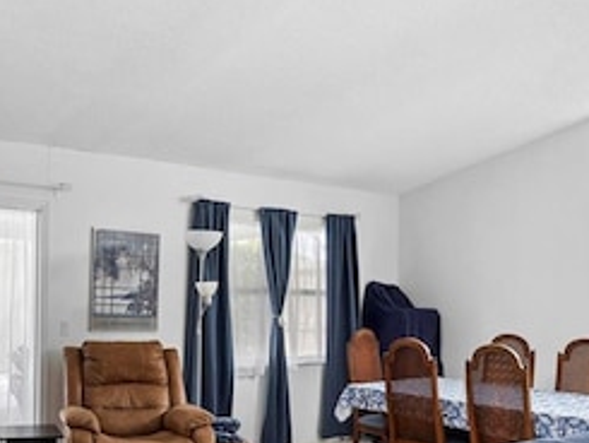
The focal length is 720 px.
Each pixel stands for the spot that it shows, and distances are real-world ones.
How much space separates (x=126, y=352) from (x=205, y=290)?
909 millimetres

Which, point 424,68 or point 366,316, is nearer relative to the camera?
point 424,68

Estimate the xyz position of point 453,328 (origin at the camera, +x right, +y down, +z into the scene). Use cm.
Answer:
(135, 98, 689)

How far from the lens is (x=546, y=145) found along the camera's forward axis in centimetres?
651

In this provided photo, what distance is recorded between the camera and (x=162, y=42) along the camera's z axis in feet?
12.2

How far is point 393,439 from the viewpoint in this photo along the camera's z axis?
457cm

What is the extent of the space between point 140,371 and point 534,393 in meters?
2.41

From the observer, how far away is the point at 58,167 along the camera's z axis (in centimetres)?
471

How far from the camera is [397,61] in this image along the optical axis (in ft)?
14.8

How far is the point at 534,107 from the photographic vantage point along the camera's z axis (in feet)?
19.0

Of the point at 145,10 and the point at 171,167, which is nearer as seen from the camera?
the point at 145,10

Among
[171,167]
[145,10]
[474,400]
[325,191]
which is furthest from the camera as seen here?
[325,191]

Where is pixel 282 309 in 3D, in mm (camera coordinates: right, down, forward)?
(-126, 720, 5969)

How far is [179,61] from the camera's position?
3.95 m

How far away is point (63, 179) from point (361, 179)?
2824mm

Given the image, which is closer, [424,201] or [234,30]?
[234,30]

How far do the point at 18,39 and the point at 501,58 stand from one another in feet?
9.43

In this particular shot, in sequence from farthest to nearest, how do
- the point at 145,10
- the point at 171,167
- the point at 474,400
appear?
the point at 171,167 → the point at 474,400 → the point at 145,10

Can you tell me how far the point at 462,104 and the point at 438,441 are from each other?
2.34m

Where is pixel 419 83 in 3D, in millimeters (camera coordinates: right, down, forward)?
(718, -838, 4894)

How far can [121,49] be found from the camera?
372 centimetres

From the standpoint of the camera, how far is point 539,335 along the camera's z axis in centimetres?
636

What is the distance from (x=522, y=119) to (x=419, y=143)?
72 cm
